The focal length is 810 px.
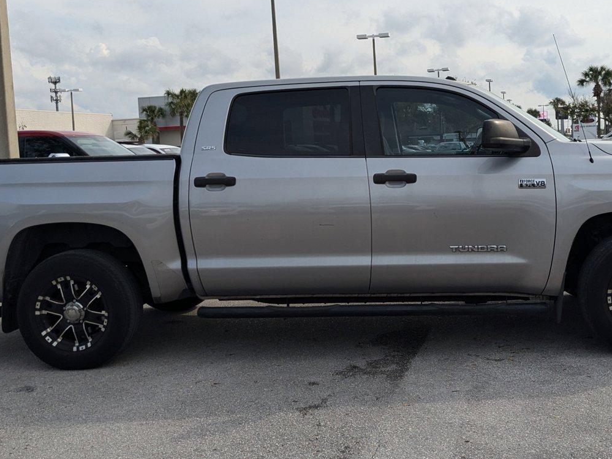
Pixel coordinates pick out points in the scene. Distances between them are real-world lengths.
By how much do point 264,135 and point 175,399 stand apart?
5.87 ft

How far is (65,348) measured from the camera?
5685 millimetres

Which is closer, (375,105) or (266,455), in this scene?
(266,455)

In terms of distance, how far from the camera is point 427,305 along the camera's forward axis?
5355mm

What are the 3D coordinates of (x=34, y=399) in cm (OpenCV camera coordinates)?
(-164, 103, 518)

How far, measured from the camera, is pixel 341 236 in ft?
17.3

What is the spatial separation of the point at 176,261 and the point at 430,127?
1.92 m

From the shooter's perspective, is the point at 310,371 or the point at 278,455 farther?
the point at 310,371

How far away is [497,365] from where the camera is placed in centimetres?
520

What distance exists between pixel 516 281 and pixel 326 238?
1.27 meters

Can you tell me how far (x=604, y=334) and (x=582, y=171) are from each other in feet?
3.47

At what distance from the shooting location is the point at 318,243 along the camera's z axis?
530 centimetres

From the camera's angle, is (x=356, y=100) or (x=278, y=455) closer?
(x=278, y=455)

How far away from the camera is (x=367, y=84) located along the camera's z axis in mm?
5454

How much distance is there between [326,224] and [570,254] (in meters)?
1.65

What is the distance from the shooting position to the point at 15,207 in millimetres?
5635

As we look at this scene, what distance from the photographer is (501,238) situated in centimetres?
515

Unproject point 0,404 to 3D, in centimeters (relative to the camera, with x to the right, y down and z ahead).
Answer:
(-183, 105, 514)

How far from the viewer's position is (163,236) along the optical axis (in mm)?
5475

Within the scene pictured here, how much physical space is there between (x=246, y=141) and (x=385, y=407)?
79.5 inches

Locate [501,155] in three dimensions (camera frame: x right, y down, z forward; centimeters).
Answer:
(127, -48, 516)
